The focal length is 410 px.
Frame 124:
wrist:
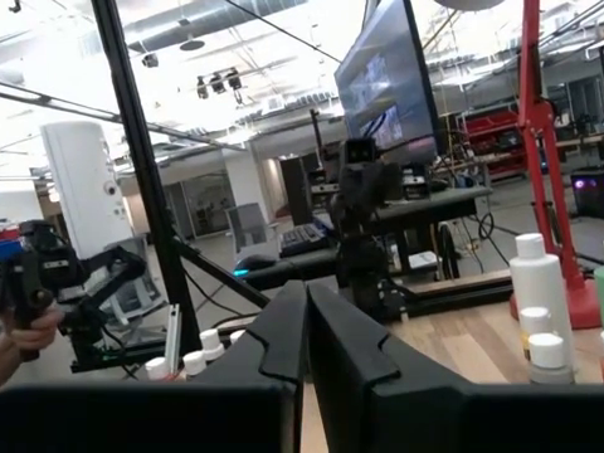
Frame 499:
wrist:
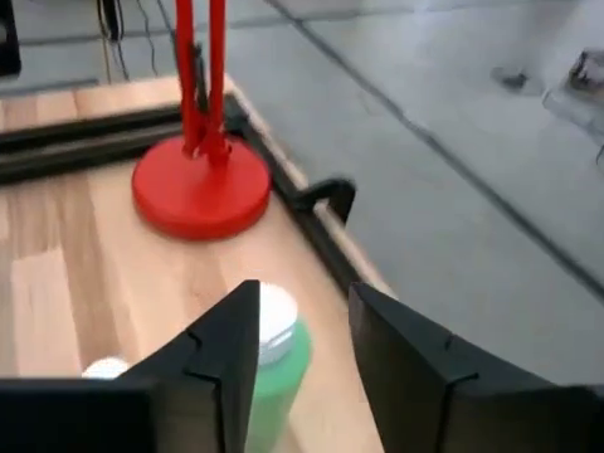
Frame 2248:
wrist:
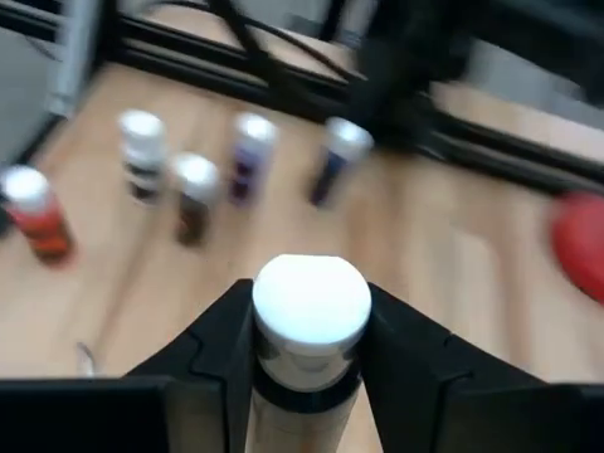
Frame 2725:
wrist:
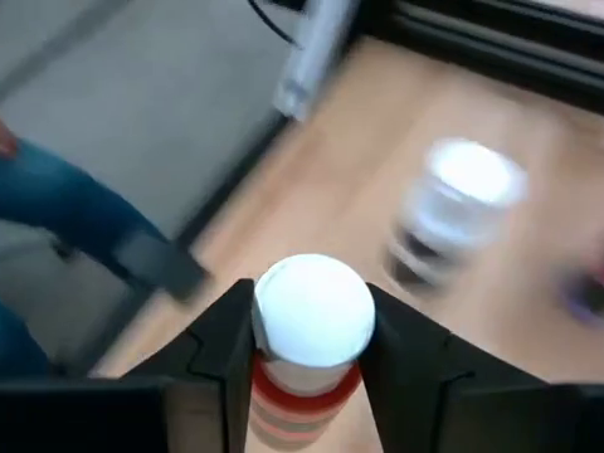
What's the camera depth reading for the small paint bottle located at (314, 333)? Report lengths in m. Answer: 0.08
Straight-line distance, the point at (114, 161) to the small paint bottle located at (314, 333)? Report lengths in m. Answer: 1.40
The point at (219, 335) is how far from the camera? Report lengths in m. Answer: 0.07
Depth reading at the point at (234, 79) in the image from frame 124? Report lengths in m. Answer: 5.13
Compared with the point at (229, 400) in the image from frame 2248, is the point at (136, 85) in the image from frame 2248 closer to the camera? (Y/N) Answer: N
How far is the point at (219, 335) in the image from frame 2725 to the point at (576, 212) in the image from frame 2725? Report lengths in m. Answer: 0.27
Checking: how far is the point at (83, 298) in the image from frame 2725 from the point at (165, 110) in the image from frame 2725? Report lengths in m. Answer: 0.72
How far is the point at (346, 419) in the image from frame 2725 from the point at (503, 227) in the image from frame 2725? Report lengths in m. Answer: 0.15
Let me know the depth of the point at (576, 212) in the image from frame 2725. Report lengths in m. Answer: 0.26
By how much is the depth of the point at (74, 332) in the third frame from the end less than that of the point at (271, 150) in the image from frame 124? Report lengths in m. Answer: 5.05
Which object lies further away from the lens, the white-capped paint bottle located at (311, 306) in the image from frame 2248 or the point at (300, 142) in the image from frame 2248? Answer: point at (300, 142) in the image from frame 2248
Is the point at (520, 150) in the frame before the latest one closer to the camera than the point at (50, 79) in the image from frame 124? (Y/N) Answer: Y
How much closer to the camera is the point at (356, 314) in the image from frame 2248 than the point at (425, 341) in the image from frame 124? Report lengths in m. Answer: 0.56
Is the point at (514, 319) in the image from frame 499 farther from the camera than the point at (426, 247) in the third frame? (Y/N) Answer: Y
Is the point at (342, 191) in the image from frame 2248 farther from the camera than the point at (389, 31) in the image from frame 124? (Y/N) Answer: N
